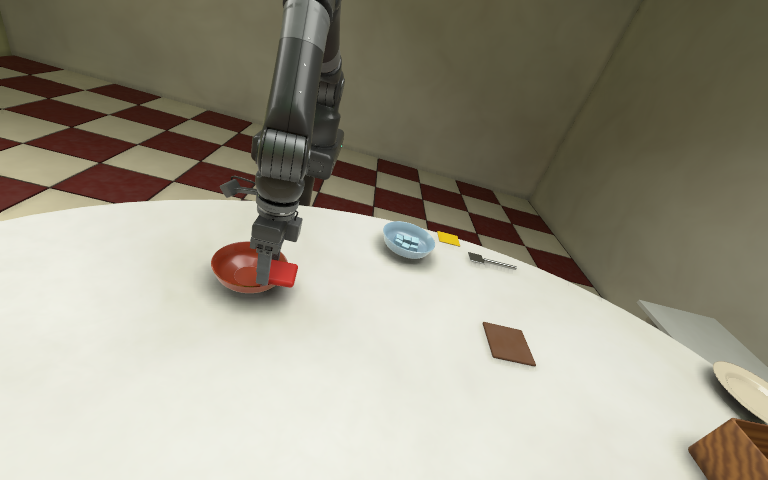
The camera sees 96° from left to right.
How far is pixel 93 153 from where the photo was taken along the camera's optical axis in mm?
2226

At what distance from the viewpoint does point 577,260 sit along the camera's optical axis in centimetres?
291.1

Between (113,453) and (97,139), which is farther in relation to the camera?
(97,139)

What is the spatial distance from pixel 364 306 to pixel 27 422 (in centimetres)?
51.0

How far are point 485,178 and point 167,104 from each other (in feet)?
10.705

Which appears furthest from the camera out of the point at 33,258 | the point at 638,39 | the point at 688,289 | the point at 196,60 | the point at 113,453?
the point at 196,60

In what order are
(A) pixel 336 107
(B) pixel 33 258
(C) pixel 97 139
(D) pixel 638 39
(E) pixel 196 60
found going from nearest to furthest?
1. (B) pixel 33 258
2. (A) pixel 336 107
3. (C) pixel 97 139
4. (D) pixel 638 39
5. (E) pixel 196 60

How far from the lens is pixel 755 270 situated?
5.514ft

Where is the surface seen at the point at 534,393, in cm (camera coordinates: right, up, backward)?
(29.3, -29.9, -67.2)

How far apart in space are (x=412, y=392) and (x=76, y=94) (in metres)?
3.780

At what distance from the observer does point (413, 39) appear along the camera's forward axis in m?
3.091

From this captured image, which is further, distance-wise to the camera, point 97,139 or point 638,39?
point 638,39

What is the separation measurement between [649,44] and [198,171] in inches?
140.18

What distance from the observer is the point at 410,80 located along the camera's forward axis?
3.272 meters

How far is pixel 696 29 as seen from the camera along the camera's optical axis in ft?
7.651

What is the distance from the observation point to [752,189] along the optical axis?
5.832 feet

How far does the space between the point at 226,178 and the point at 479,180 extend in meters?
2.569

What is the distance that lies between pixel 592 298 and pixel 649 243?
168.7 cm

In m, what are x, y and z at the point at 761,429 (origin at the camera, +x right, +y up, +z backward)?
(0.678, -0.341, -0.620)

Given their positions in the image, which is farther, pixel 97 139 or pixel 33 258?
pixel 97 139

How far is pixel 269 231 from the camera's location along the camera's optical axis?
21.75 inches

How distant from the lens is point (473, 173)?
3758 mm

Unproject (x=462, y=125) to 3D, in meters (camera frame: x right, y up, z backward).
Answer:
(0.794, 1.158, -3.487)
